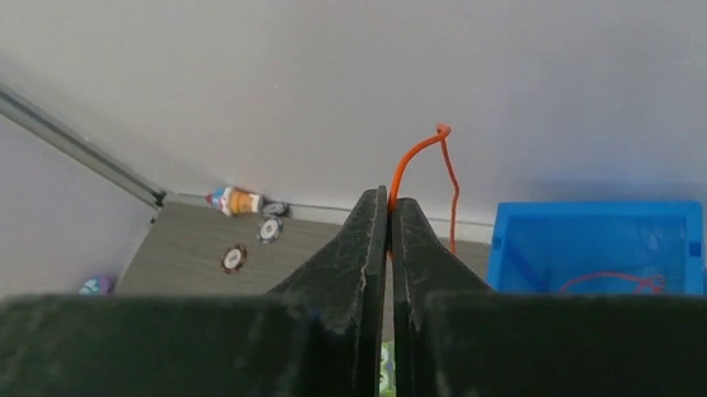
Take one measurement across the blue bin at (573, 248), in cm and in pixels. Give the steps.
True span ≈ 15.1 cm
Edge pixels: (492, 246), (704, 248)
Span in pixels = √((704 - 492)² + (248 - 246)²) = 212 px
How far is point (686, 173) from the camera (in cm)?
40.0
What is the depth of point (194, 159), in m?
0.732
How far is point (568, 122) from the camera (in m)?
0.395
